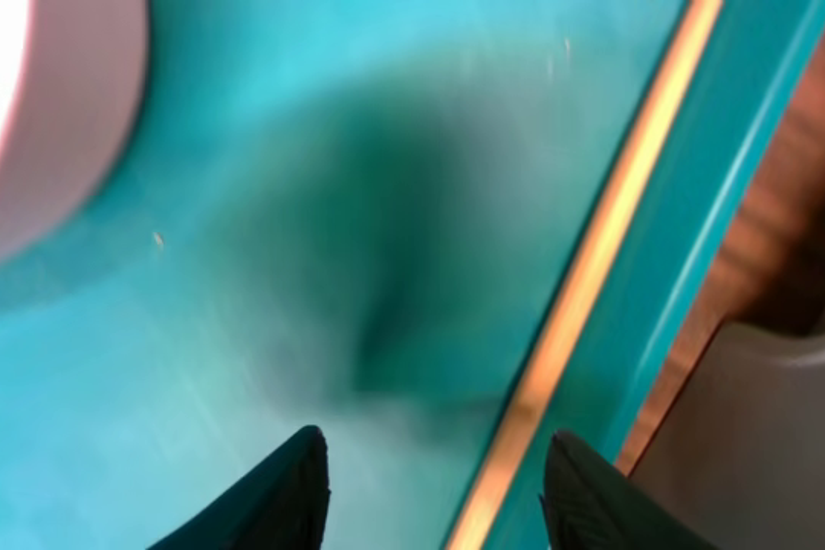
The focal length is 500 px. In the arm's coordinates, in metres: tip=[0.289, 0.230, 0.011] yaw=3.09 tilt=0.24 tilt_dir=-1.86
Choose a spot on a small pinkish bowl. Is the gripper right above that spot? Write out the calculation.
Small pinkish bowl: pixel (57, 152)
Spot straight below the gripper: (429, 412)
Error right in the image ≈ -0.055 m
Error up in the image ≈ 0.056 m
Image right, in the arm's axes = (cos(yaw), sin(yaw)) = (cos(3.09), sin(3.09)) = (-0.999, 0.052)
Image up, in the arm's axes = (-sin(yaw), cos(yaw)) = (-0.052, -0.999)
Move = error right × image right + error up × image up = -0.055 × (-0.999, 0.052) + 0.056 × (-0.052, -0.999) = (0.052, -0.059) m
Goal = tip + move = (0.289, 0.230) + (0.052, -0.059) = (0.341, 0.171) m
Length of the move = √(0.052² + (-0.059)²) = 0.079 m
Lined up (within 0.02 m)? 0.079 ≥ 0.02, so no
